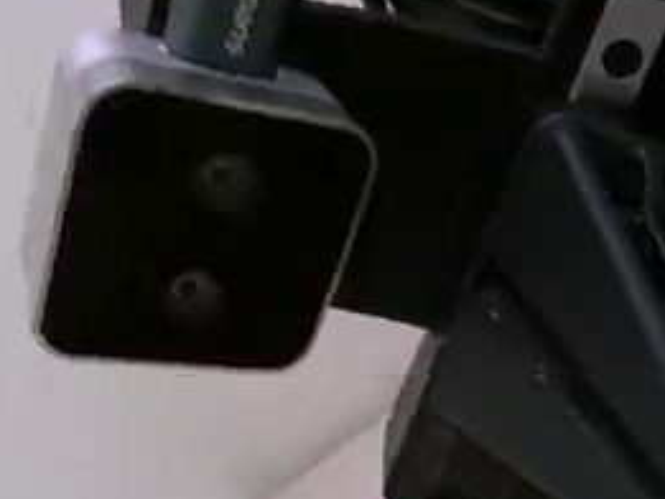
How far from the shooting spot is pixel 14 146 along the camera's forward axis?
889 mm

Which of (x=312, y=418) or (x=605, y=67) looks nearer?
(x=605, y=67)

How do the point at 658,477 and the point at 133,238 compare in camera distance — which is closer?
the point at 658,477

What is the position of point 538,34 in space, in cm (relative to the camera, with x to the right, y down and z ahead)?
(3.9, -4.0, 18.6)

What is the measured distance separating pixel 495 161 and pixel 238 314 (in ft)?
0.16

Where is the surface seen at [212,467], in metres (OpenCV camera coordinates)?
(-0.116, 0.214, 0.980)

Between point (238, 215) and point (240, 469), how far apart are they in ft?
2.95

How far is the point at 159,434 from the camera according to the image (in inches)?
36.82

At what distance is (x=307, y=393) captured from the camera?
38.60 inches

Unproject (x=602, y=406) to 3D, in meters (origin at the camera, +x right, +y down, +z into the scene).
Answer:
(0.032, 0.018, 0.114)

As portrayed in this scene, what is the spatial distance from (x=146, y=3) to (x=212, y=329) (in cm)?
4.7

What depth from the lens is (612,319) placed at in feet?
0.37

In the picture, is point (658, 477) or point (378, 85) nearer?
point (658, 477)

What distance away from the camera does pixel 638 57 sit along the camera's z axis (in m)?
0.14

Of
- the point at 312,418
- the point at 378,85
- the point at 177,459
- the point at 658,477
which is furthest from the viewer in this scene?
the point at 312,418

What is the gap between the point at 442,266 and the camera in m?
0.16

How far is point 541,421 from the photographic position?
121 millimetres

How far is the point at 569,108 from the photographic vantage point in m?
0.15

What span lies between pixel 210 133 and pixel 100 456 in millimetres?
739

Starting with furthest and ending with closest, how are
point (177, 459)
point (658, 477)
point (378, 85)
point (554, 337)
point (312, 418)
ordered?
point (312, 418) → point (177, 459) → point (378, 85) → point (554, 337) → point (658, 477)

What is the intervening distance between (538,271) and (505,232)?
0.035 ft

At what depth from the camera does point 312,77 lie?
5.86 inches

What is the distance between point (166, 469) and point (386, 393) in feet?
0.73
